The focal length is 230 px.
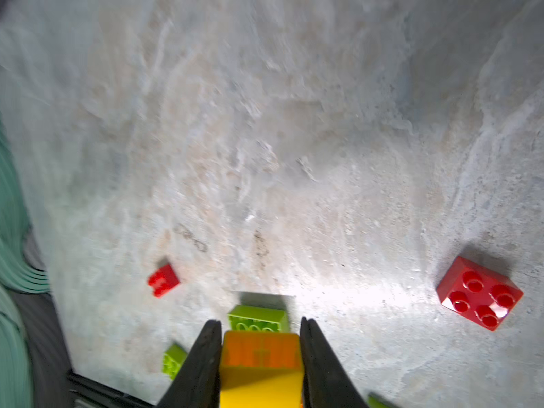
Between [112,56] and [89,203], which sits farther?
[89,203]

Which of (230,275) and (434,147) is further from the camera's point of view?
(230,275)

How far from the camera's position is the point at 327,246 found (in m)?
0.214

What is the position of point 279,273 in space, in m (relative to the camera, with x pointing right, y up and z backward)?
(0.008, -0.066, -0.238)

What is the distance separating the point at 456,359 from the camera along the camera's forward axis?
0.192 meters

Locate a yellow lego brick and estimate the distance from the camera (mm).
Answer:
(260, 374), 80 mm

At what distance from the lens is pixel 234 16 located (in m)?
0.208

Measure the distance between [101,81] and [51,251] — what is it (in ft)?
1.148

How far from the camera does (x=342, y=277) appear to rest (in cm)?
21.4

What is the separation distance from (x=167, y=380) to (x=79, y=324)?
0.243m

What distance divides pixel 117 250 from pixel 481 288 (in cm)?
41.7

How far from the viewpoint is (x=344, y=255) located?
0.686ft

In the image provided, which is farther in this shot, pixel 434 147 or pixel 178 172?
pixel 178 172

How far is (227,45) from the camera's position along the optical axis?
21.5cm

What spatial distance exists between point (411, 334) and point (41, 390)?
2.601 ft

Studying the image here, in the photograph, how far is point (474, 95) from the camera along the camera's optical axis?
0.160 m

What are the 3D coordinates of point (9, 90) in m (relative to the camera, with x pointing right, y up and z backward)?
(-0.472, 0.189, -0.378)

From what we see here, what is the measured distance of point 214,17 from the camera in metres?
0.215
